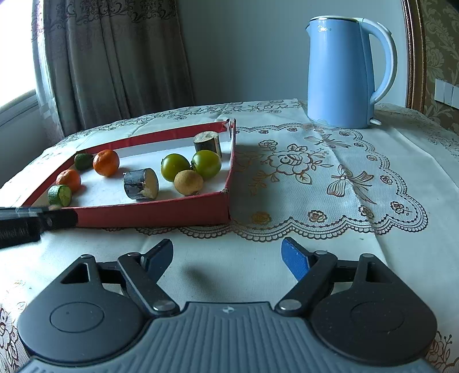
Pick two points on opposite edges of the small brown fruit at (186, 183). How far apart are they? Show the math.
Actual size ≈ 2.8 cm
Endpoints: (178, 192), (197, 173)
Size in pixels = √((197 - 178)² + (192 - 173)²) = 27 px
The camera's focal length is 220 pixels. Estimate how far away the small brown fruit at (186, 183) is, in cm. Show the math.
Distance = focal length · actual size / size in pixels = 220 · 2.8 / 27 = 22.8 cm
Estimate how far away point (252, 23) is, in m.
0.88
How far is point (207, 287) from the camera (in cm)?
14.1
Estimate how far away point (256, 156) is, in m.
0.30
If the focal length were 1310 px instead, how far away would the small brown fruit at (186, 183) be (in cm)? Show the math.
Distance = focal length · actual size / size in pixels = 1310 · 2.8 / 27 = 135.9 cm
